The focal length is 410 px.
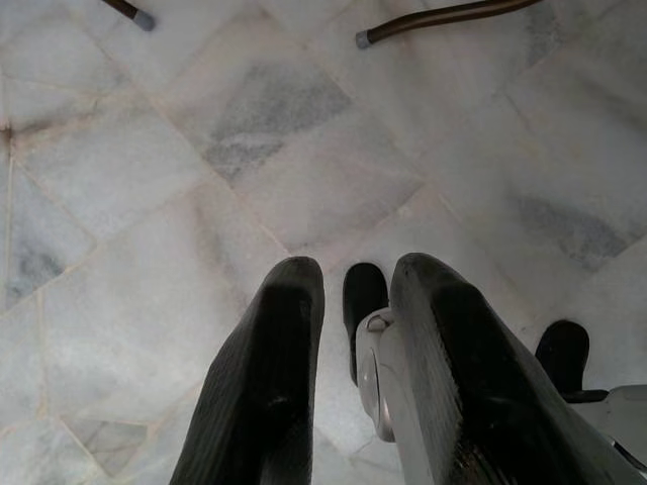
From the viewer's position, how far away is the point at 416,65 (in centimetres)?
68.6

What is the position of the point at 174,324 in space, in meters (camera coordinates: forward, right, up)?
(0.678, -0.254, -0.140)

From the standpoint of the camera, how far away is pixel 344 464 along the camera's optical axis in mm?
651

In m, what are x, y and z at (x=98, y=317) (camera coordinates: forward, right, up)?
(0.684, -0.386, -0.130)

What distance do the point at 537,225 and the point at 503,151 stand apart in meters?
0.135

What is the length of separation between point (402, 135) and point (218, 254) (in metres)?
0.367

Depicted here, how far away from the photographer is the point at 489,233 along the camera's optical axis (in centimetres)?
66.3

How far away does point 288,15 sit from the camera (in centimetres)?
70.3

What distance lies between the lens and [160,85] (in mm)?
704

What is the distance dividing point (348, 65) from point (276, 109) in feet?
0.475

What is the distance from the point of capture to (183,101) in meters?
0.700

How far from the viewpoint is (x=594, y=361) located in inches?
25.46

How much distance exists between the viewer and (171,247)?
68.6 cm

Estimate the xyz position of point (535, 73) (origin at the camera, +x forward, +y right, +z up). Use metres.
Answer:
(0.680, 0.354, 0.285)

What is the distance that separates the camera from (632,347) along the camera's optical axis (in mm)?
646

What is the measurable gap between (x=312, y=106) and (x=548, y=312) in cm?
51.8

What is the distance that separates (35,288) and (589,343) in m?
0.930

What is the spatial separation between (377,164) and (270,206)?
193 millimetres
